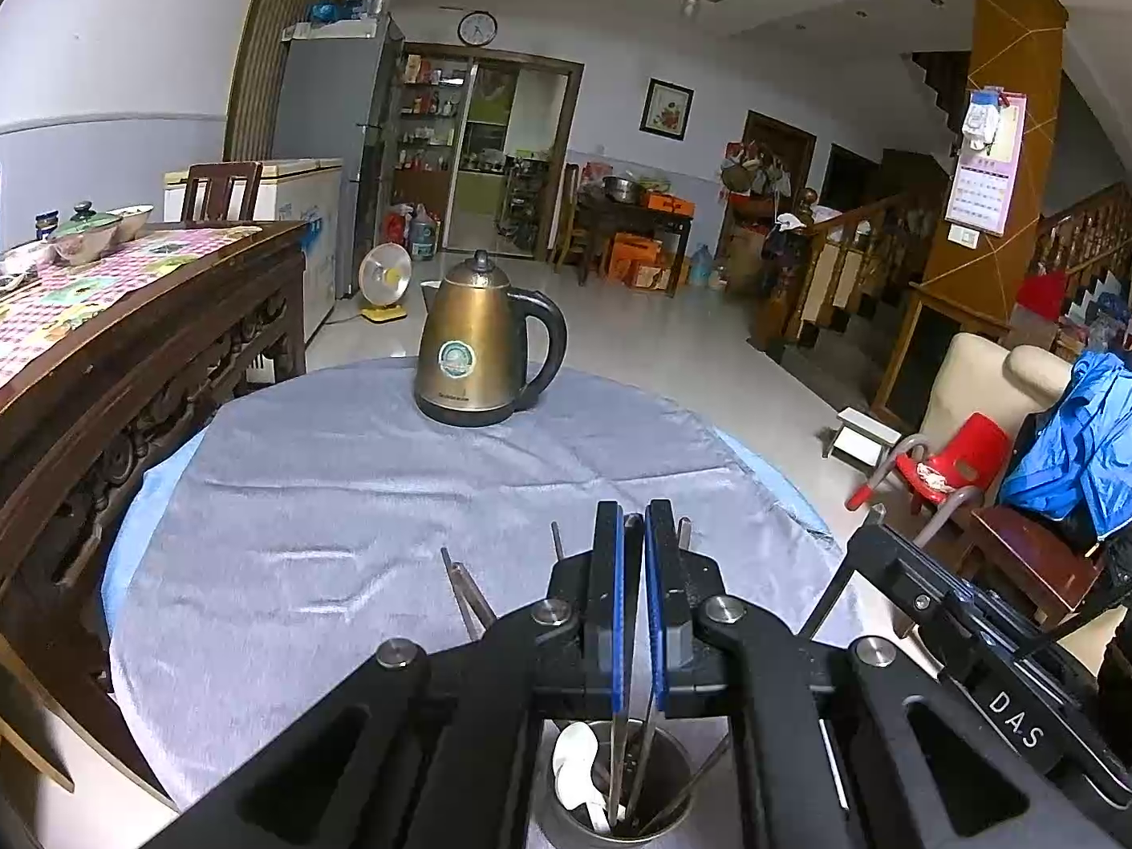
From the camera's view, to catch the brass-coloured kettle at (472, 367) before it topples sideways into the red stool at (953, 476), put the support on its left or right side?
Right.
If the brass-coloured kettle at (472, 367) got shoved toward the red stool at (953, 476), would it move to the right from the camera's view?
Yes.
